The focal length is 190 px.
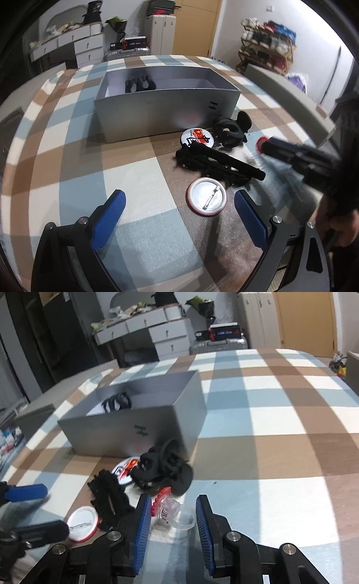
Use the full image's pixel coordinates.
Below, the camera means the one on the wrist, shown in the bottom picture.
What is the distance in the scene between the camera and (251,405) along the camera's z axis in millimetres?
250

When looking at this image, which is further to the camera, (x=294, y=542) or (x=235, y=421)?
(x=235, y=421)

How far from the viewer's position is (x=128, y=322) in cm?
151.0

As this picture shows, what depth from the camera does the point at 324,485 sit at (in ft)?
0.404

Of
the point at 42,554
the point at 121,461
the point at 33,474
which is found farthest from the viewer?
the point at 33,474

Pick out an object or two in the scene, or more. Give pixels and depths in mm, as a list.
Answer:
- counter (291, 422): 198 mm
- long black comb-like clip (109, 498): 159 mm

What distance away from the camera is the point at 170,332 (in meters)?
1.538

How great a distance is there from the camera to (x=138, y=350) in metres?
1.960

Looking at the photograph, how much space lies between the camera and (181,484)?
15.9cm

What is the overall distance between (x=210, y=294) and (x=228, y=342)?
0.871 meters

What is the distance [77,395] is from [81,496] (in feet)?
1.409

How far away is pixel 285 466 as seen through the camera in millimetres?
153

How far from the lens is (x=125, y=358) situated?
76.04 inches

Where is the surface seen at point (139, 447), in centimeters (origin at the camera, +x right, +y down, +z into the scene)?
(-4.4, 1.0, 20.0)

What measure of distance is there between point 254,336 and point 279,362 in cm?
126.5

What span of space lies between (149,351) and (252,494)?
2088 millimetres

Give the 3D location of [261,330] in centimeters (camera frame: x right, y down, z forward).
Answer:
(69.6, -92.9, 130.0)

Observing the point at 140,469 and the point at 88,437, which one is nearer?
the point at 140,469
